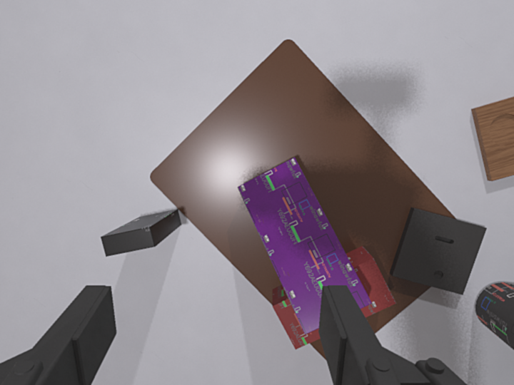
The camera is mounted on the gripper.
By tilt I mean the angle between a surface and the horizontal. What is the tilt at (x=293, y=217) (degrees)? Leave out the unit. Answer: 22
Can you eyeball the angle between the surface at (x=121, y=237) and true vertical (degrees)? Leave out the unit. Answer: 89
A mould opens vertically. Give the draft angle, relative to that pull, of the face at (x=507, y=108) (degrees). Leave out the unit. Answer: 90
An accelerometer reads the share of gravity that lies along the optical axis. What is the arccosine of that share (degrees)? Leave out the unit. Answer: 7
